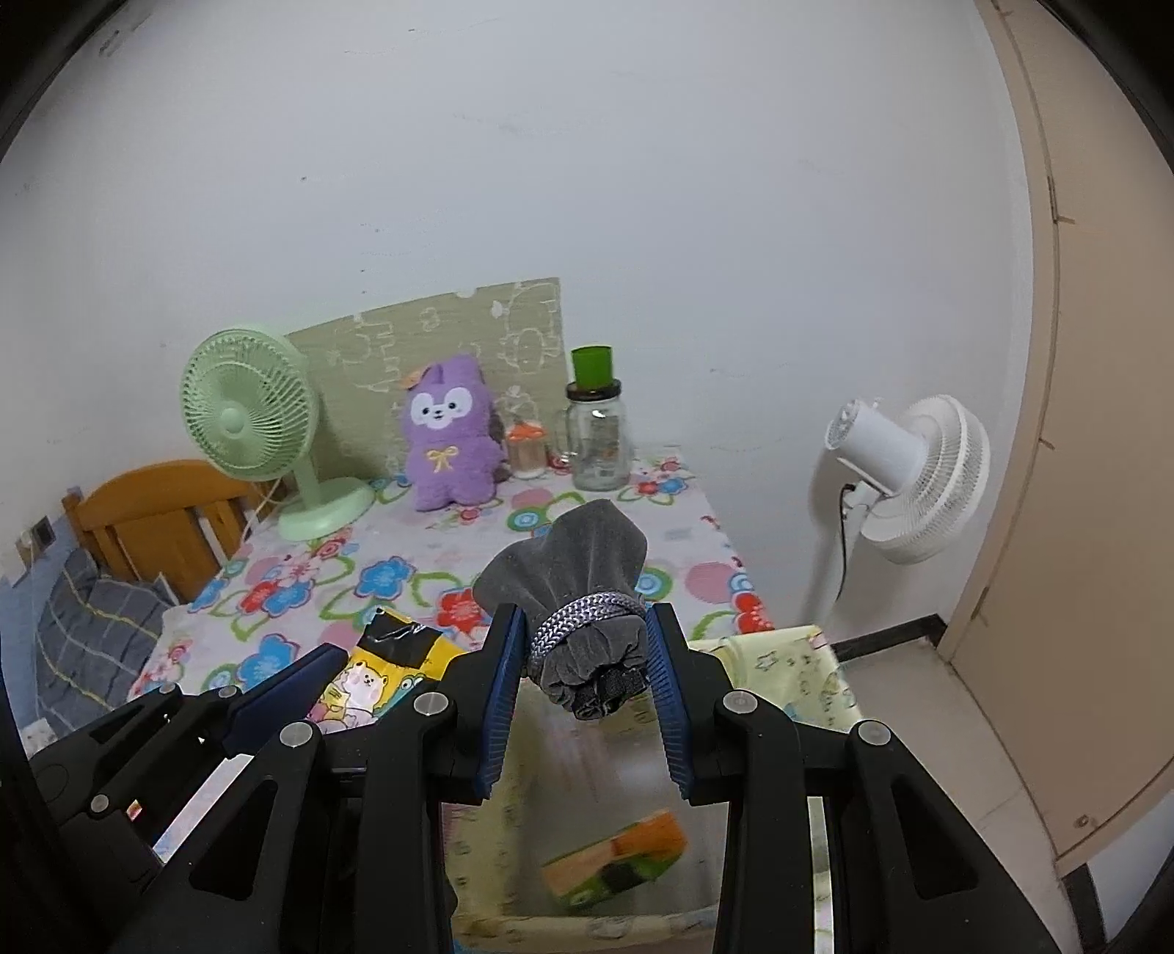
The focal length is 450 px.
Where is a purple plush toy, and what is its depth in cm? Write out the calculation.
Pixel: (454, 459)
Edge pixels: (408, 443), (488, 424)
Apparent size = sqrt((488 - 408)^2 + (443 - 424)^2) = 82 px
Real size ≈ 11.6 cm
Depth = focal length * real size / apparent size = 450 * 11.6 / 82 = 63.7 cm
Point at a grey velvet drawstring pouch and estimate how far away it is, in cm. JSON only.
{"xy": [593, 551], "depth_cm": 12.9}
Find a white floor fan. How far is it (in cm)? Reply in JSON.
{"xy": [923, 465], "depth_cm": 54.5}
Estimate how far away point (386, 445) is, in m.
0.71
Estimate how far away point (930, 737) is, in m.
0.82
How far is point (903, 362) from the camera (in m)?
0.67
